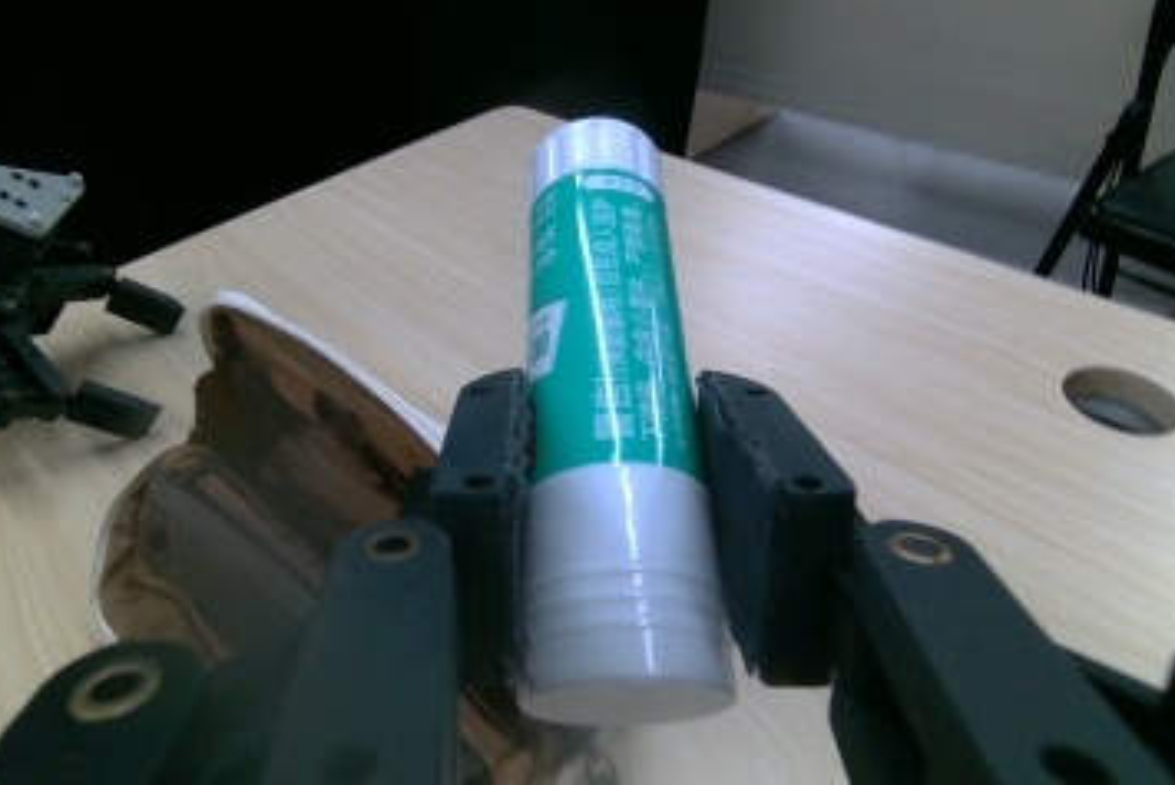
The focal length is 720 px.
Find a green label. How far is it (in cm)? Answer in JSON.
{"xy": [610, 372], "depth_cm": 9.7}
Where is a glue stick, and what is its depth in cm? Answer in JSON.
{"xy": [630, 660], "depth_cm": 7.6}
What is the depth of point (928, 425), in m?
0.352
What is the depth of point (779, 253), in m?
0.477
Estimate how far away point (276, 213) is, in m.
0.572
